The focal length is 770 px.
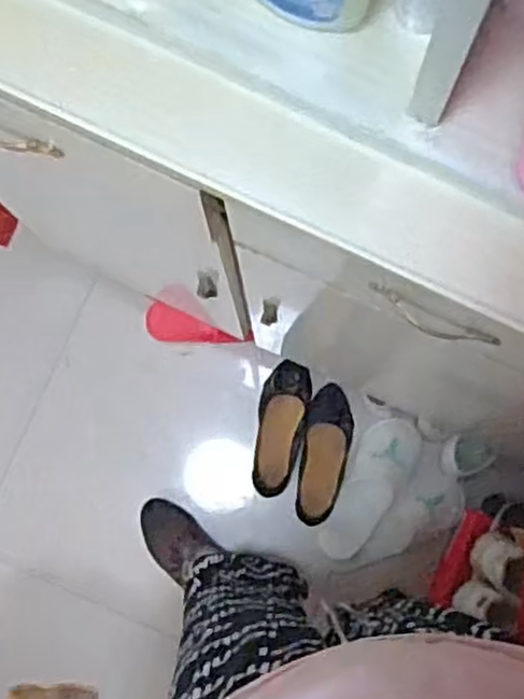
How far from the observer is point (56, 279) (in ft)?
4.557

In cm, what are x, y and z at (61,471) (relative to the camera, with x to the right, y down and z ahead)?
(-36.2, 22.8, 140.3)

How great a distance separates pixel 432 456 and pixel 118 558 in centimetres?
59.7

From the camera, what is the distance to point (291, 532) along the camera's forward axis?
1304 millimetres

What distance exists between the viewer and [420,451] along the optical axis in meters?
1.305

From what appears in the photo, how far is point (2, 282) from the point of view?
4.588ft

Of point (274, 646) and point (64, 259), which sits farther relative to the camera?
point (64, 259)

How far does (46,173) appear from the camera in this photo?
4.398ft

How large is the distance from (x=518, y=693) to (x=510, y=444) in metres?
0.967

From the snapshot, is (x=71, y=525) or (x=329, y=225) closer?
(x=329, y=225)

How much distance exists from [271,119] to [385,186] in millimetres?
84

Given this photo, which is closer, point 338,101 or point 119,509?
point 338,101

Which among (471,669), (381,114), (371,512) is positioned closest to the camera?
(471,669)

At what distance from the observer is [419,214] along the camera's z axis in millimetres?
499

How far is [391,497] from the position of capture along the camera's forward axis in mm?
1308

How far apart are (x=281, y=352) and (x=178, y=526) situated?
1.148 ft

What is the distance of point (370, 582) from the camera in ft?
4.240

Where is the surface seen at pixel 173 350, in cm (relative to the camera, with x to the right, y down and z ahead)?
(-15.3, 0.9, 137.5)

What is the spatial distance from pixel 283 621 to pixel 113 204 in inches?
32.91

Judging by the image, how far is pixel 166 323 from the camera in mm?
1368

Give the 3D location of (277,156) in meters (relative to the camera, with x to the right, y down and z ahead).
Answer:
(0.011, -0.119, 0.504)

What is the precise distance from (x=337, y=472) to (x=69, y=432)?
49.1 cm

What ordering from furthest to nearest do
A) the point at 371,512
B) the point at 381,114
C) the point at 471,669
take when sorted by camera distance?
the point at 371,512 → the point at 381,114 → the point at 471,669
